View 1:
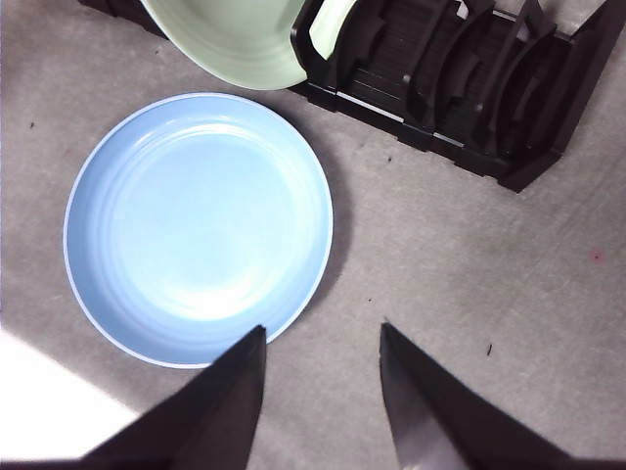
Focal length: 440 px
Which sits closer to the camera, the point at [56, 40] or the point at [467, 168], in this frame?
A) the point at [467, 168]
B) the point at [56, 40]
A

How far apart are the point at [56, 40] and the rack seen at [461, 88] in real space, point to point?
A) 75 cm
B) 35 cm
B

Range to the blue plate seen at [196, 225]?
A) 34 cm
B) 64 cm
A

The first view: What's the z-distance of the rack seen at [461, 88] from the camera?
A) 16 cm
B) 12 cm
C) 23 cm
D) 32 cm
D

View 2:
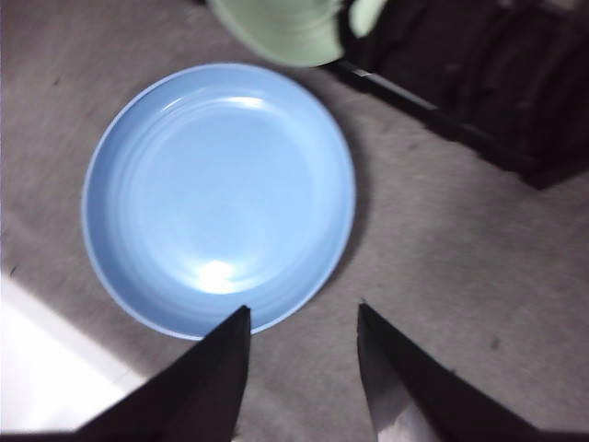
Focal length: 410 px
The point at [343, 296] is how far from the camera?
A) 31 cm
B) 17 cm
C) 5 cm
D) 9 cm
A

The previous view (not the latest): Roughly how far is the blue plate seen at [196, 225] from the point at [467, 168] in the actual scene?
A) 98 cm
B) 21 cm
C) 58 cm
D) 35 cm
B

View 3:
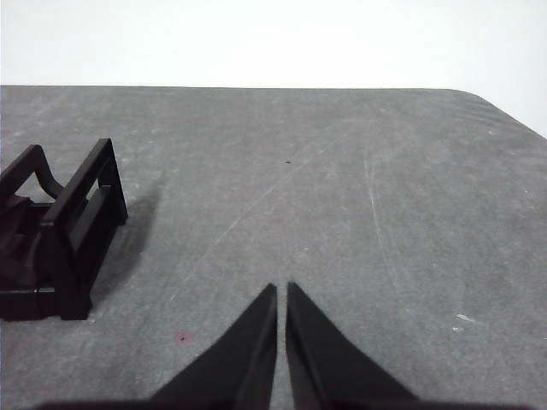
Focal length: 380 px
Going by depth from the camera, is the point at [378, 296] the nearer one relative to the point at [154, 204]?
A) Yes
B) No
A

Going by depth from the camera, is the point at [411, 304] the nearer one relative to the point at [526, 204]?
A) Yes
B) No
A

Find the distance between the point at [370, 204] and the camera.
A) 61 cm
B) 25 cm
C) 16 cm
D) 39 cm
D

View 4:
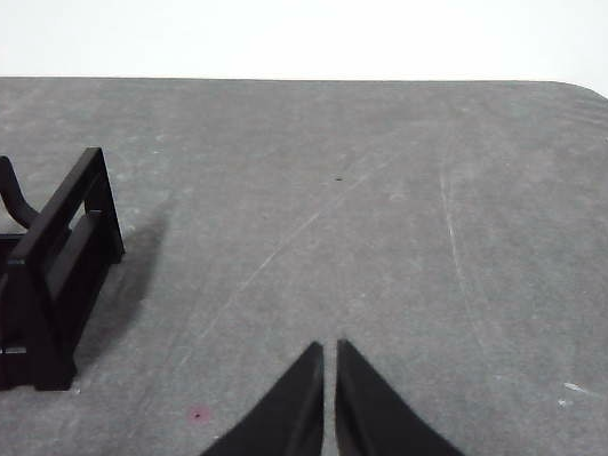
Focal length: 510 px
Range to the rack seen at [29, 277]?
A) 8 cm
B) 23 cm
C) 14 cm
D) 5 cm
B

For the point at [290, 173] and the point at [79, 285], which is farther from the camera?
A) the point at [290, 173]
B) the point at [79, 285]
A

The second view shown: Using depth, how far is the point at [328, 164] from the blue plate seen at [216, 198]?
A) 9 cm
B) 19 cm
A

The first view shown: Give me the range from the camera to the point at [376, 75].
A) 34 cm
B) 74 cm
A

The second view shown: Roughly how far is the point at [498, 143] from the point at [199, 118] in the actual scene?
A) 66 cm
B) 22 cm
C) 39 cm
B

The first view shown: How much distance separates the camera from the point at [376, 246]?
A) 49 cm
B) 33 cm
B

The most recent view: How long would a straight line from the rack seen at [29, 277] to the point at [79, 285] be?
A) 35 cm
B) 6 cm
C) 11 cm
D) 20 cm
B

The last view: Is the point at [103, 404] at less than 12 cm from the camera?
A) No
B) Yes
A

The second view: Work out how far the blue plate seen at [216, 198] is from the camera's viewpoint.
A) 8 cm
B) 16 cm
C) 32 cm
C

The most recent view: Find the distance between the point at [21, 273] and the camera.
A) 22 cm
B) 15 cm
A

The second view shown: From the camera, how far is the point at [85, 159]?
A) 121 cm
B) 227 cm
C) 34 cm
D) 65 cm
C

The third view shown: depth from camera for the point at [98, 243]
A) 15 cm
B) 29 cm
B

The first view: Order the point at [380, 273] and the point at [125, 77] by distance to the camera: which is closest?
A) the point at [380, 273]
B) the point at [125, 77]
A

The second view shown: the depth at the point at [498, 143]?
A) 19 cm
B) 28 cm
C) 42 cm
B

